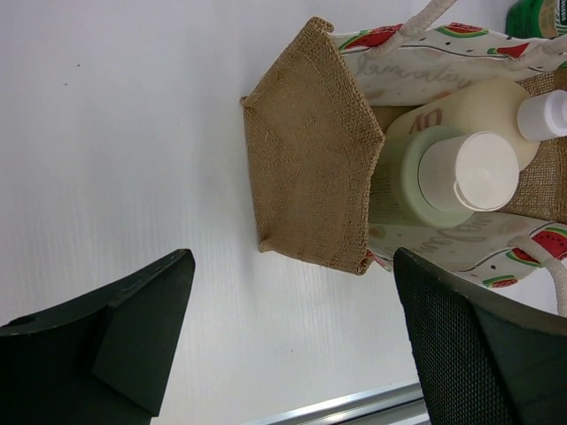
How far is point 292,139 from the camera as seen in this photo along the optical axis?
25.2 centimetres

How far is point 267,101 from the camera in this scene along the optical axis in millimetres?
261

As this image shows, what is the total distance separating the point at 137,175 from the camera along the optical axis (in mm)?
279

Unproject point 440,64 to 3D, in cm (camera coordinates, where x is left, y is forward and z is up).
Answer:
(-10.9, 24.4, 10.6)

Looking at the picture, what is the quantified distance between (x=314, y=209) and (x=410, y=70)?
5.18 inches

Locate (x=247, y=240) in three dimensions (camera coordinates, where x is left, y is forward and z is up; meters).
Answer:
(0.036, 0.308, -0.024)

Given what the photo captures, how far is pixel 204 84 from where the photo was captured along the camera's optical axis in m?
0.295

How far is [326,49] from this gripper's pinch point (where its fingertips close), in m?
0.104

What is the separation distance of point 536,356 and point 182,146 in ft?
0.910

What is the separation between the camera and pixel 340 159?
19.9 cm

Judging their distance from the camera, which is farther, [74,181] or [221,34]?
[221,34]

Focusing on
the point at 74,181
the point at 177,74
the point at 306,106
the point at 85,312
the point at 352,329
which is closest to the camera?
the point at 85,312

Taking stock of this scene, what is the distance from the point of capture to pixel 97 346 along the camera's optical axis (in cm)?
8.0

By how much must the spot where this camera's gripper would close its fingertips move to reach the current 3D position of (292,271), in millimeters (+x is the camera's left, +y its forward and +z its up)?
(-3, 172, -35)

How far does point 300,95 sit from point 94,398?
0.607ft

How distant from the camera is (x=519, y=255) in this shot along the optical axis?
239 millimetres

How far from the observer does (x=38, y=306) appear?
0.842 ft

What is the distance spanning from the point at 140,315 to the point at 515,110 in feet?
0.866

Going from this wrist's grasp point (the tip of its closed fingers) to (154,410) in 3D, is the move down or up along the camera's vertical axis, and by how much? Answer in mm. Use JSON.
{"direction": "down", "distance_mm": 45}

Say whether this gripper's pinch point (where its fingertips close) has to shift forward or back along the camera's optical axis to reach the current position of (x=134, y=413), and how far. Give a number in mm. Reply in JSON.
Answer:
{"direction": "back", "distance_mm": 51}

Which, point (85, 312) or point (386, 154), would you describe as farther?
point (386, 154)

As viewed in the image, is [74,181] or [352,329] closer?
[74,181]

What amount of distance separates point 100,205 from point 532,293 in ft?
1.592

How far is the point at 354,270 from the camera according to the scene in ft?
0.533

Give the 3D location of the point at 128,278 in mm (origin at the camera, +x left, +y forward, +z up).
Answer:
(50, 109, -21)

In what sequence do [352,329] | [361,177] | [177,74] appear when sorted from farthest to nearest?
[352,329]
[177,74]
[361,177]

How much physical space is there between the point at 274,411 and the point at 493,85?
1.074ft
